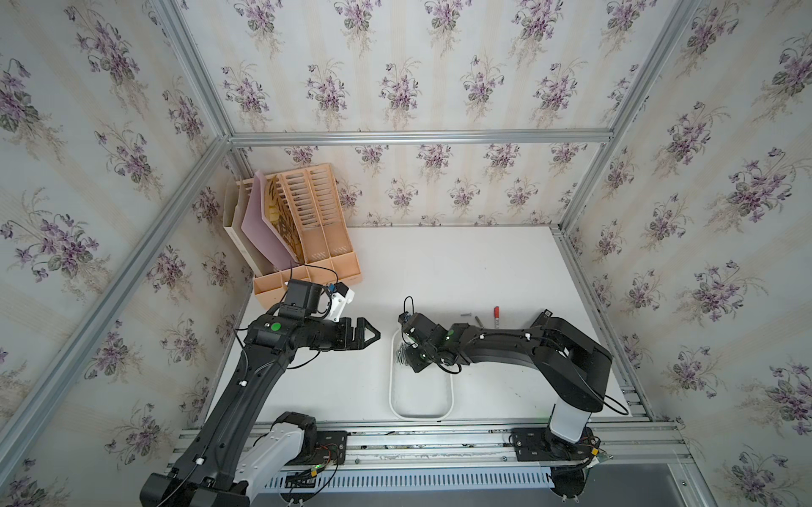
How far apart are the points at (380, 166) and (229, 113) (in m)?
0.477
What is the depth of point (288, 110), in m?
0.926
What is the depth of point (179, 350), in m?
0.778
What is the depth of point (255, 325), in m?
0.510
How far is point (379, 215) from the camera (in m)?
1.230
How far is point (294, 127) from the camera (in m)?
0.967
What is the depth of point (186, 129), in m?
0.804
